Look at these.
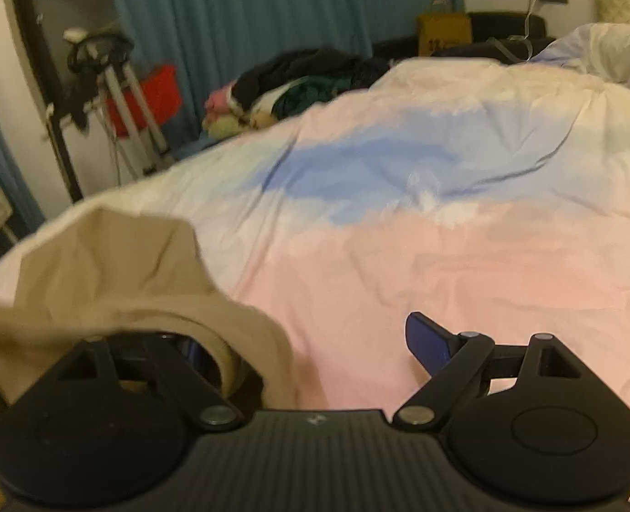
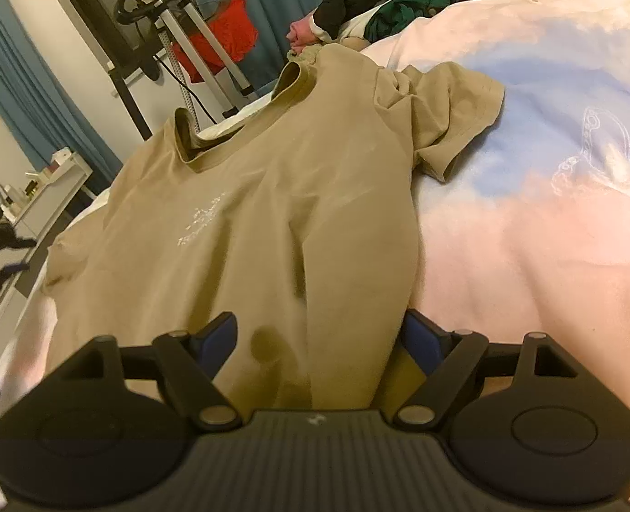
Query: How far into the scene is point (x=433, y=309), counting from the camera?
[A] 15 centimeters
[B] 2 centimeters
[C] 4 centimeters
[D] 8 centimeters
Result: [A] 15 centimeters
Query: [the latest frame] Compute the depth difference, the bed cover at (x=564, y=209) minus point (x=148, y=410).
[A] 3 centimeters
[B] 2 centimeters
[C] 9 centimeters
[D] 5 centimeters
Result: [C] 9 centimeters
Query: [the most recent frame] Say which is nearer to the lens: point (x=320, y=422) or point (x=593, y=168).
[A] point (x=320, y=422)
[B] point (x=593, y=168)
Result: [A] point (x=320, y=422)
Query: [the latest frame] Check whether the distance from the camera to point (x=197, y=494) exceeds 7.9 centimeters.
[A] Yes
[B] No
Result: [B] No
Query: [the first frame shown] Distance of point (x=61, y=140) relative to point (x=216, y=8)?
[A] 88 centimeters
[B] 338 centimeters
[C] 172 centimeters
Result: [A] 88 centimeters
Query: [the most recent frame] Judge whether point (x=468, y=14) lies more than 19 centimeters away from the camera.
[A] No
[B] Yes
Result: [B] Yes
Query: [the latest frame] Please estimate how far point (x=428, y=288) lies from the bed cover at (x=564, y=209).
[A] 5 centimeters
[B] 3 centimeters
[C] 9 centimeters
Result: [C] 9 centimeters
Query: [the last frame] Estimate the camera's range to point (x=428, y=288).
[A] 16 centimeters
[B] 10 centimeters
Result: [A] 16 centimeters
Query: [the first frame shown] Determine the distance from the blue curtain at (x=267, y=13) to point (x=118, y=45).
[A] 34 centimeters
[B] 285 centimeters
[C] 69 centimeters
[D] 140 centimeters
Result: [C] 69 centimeters
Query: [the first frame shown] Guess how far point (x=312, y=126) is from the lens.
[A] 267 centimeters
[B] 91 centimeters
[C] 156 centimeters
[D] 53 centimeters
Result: [D] 53 centimeters
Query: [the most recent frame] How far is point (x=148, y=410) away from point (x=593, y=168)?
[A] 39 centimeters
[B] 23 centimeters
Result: [B] 23 centimeters
